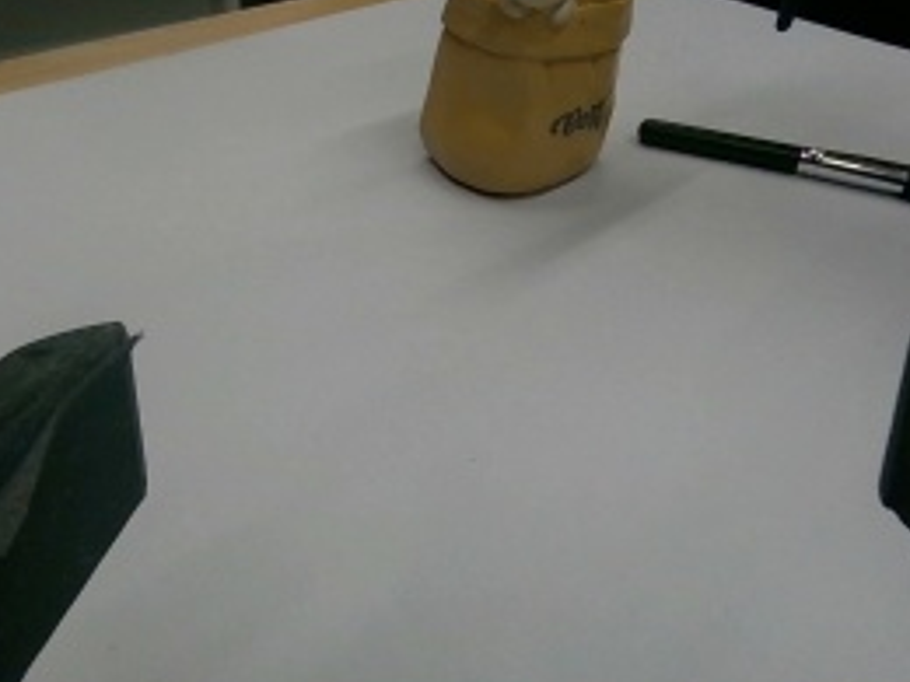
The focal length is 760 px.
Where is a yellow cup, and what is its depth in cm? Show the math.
Pixel: (526, 78)
Edge pixels: (436, 59), (614, 94)
Size in pixels = sqrt((614 - 436)**2 + (94 - 59)**2) = 181 px
Actual size ~ 7.5 cm
Depth = focal length * actual size / size in pixels = 760 * 7.5 / 181 = 31.5 cm
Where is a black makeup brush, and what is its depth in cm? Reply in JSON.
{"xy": [817, 162], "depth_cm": 34.5}
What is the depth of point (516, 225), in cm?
30.5
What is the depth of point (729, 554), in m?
0.190
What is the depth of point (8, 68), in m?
0.442
